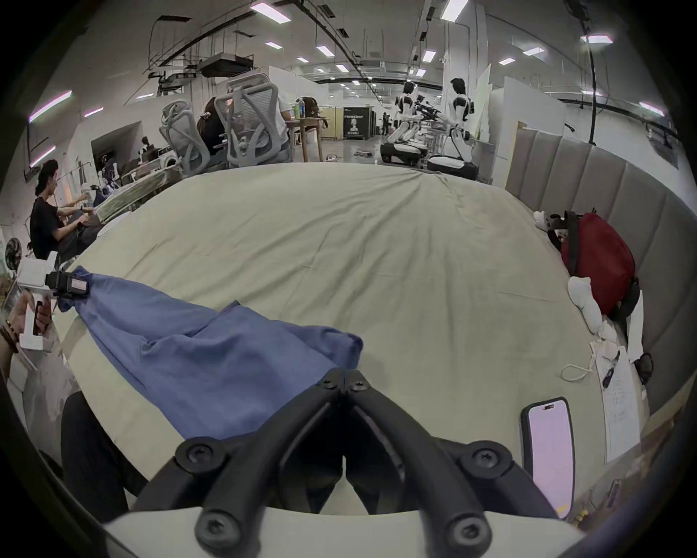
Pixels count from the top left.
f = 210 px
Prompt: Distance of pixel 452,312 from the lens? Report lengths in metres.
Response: 0.240 metres

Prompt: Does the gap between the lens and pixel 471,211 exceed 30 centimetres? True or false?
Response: true

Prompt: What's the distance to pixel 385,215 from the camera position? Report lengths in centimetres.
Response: 43.3 centimetres

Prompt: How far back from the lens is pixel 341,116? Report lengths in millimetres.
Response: 5338 millimetres

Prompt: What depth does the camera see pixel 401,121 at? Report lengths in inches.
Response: 108.1 inches

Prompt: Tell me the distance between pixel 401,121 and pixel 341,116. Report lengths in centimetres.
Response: 383.0 centimetres

